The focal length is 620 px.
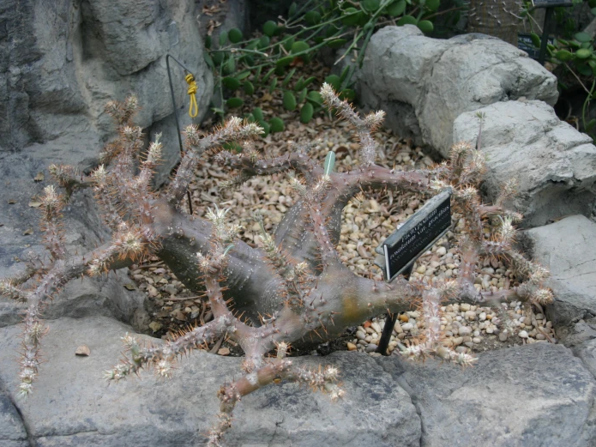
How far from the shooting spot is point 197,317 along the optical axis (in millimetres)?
2767

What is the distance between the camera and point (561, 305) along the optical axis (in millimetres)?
2573

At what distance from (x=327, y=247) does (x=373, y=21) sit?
2323mm

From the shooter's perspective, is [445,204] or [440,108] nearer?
[445,204]

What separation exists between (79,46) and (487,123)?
2.02 metres

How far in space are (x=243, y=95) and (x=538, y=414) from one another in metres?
2.95

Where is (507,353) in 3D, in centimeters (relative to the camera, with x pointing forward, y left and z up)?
(225, -75, -47)

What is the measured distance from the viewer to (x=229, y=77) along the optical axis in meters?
3.86

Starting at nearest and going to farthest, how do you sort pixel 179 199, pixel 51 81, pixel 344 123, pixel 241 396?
pixel 241 396
pixel 179 199
pixel 51 81
pixel 344 123

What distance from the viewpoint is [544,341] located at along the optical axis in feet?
8.56

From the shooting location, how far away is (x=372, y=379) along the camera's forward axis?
208cm

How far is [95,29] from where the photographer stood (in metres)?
3.01

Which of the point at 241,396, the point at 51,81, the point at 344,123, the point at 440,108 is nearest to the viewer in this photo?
the point at 241,396

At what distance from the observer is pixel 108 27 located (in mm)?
3001

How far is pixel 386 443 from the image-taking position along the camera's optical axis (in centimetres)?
191

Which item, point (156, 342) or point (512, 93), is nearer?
point (156, 342)

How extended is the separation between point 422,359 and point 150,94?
2134 mm

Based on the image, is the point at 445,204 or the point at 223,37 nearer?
the point at 445,204

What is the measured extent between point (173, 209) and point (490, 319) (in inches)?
57.3

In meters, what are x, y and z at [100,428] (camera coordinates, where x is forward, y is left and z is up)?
(1.86, 0.59, -0.61)

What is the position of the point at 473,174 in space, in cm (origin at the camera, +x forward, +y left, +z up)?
(227, -64, 18)

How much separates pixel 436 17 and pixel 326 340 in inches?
121

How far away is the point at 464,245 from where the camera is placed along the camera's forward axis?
223 cm
